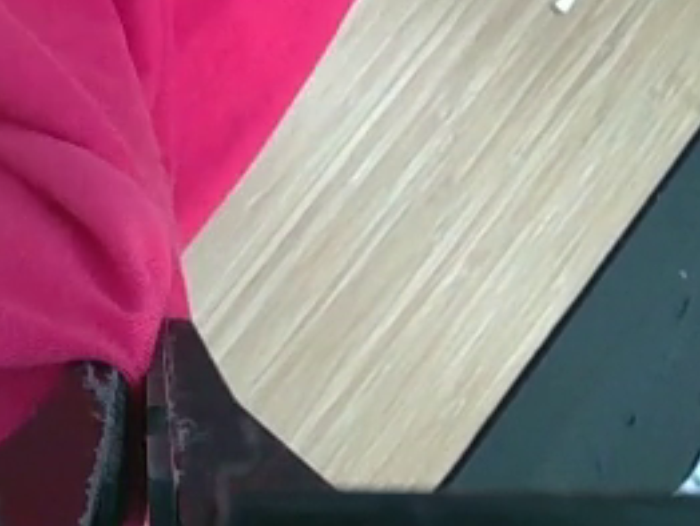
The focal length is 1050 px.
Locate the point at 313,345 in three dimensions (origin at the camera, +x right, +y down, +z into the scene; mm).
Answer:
(-15, 32, 415)

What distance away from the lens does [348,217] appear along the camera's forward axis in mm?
414

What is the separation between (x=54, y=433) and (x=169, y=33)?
9.69 inches

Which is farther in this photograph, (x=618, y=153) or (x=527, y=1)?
(x=618, y=153)

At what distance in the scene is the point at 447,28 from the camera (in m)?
0.424

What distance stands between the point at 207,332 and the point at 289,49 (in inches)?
4.30

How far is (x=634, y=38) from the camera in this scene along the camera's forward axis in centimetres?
47.5

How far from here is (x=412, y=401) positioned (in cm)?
44.3

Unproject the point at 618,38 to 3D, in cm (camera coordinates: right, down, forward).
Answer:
(11.3, -9.7, 47.0)

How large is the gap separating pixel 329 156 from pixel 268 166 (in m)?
0.026

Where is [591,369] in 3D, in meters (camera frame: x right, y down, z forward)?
(0.104, 0.046, 0.487)

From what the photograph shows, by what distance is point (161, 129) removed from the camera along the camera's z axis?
1.062ft

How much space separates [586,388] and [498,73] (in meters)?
0.146

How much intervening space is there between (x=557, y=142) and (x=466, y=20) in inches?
2.73

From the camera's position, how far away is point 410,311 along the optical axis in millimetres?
436

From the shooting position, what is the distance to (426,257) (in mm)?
436

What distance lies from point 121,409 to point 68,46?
0.195 metres

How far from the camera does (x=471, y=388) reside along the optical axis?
45.8 cm

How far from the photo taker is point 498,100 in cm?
44.2
